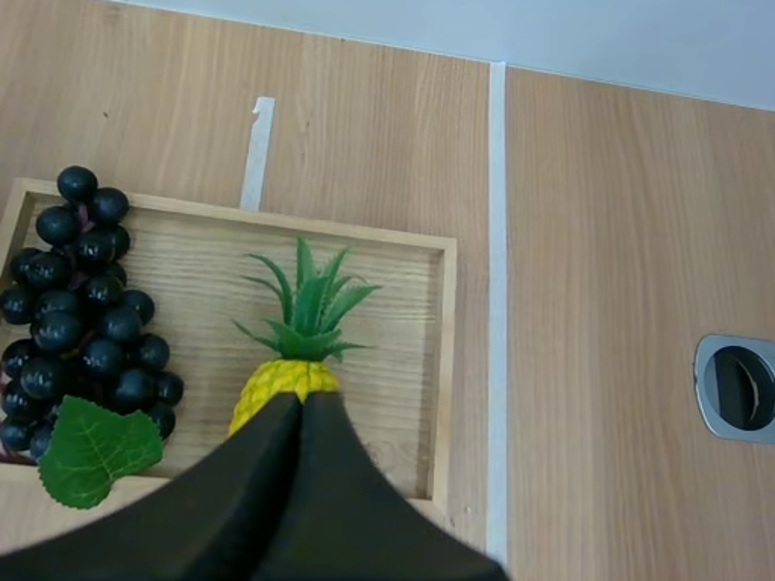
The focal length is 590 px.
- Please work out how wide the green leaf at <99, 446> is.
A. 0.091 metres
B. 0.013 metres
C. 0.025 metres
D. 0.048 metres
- D
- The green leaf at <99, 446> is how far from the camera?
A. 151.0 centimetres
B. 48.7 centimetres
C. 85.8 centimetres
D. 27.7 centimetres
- D
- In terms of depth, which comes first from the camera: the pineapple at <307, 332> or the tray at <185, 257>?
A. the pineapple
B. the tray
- A
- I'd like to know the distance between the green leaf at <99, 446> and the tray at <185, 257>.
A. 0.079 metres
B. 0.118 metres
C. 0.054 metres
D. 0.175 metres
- B
